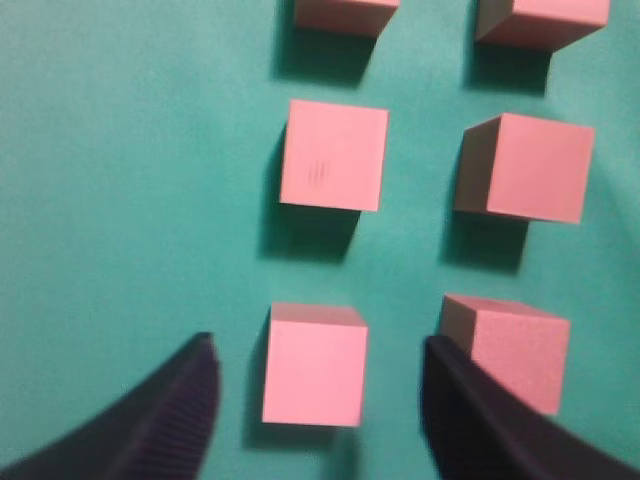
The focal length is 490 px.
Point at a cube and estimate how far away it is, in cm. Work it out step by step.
Pixel: (316, 365)
Edge pixels: (311, 425), (319, 306)
Size in pixels = √((319 - 311)² + (425 - 306)²) = 119 px
Physical size ≈ 3.7 cm
Distance from the camera = focal length · physical size / size in pixels = 490 · 3.7 / 119 = 15.2 cm
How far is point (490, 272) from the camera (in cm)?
18.1
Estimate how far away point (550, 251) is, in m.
0.18
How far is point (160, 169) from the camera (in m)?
0.17
